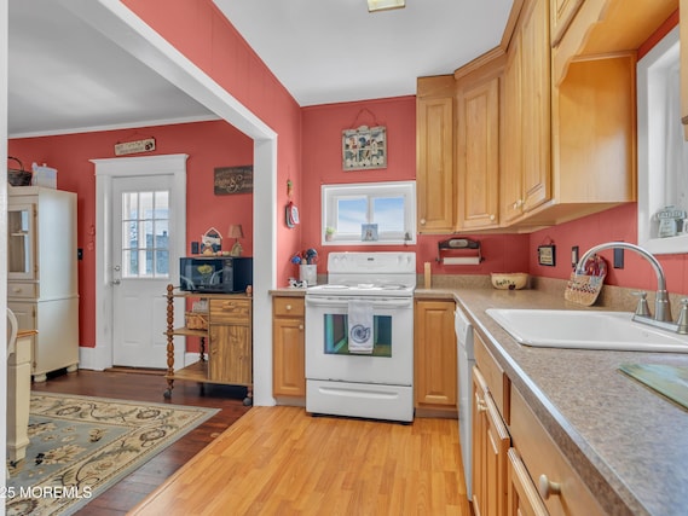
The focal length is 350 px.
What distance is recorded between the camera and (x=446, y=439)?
218 cm

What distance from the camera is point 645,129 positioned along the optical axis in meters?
1.31

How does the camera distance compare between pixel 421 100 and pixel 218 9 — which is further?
pixel 421 100

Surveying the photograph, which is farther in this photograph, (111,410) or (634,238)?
(111,410)

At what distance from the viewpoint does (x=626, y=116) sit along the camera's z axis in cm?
137

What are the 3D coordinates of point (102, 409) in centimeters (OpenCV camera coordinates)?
(-181, 114, 270)

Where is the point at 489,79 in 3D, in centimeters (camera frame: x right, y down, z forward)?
(101, -124, 236)

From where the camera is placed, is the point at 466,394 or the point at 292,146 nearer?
the point at 466,394

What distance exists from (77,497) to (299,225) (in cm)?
228

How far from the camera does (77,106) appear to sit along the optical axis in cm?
324

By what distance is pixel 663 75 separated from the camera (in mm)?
1283

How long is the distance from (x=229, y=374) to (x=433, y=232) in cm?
198

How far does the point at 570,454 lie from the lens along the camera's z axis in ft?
1.50

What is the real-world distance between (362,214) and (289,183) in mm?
707

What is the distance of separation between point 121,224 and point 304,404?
8.90 feet

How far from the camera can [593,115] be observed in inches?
54.7

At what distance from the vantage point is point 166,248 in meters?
3.63

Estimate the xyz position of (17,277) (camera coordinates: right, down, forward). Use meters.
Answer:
(-3.05, 0.18, 3.40)

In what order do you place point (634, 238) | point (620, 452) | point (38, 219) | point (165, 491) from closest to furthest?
point (620, 452), point (634, 238), point (165, 491), point (38, 219)

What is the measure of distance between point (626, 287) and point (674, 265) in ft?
1.02

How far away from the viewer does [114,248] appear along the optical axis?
3739 mm

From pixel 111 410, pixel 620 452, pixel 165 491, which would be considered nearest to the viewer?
pixel 620 452

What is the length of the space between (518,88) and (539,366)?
175 centimetres
